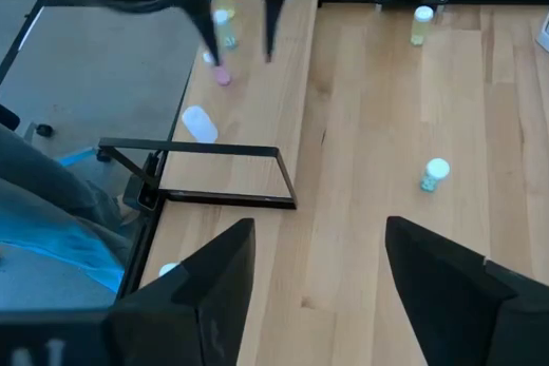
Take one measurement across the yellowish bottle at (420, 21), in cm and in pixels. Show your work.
Real size ~ 6.3 cm
Opposite edges: (412, 44), (426, 7)
Size in pixels = sqrt((426 - 412)**2 + (44 - 7)**2) = 40 px
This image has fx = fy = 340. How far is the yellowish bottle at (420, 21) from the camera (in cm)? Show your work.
Depth = focal length * real size / size in pixels = 340 * 6.3 / 40 = 53.5 cm
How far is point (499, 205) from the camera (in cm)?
46.3
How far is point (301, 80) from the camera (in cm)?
53.4
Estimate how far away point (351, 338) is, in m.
0.427
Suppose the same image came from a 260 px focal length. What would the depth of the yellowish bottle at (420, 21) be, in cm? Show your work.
Depth = focal length * real size / size in pixels = 260 * 6.3 / 40 = 41.0 cm
